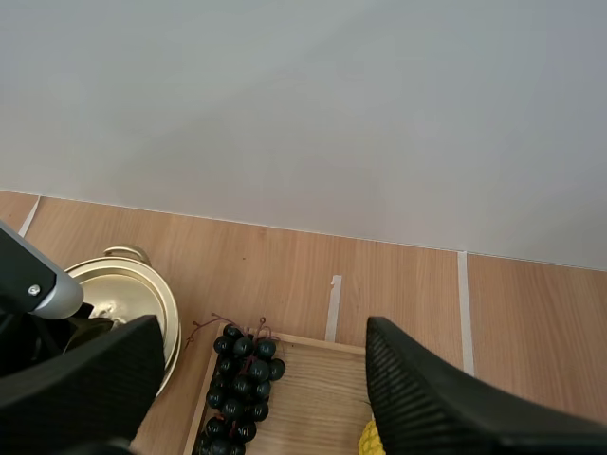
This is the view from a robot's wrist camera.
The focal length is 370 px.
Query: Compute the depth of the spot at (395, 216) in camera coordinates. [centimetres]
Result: Around 44.8 cm.
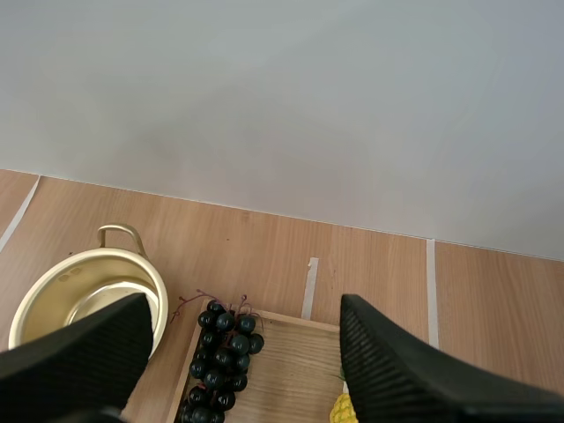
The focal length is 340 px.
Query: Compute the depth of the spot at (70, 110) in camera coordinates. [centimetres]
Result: Around 39.2 cm.
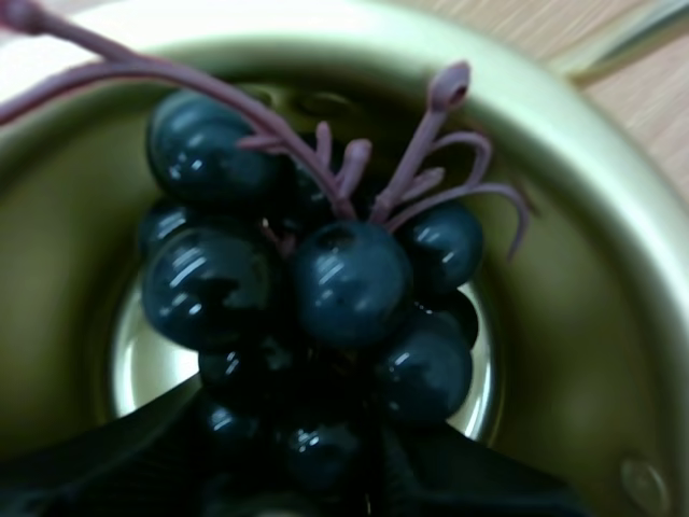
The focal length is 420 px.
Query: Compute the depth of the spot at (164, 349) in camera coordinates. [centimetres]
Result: Around 13.2 cm.
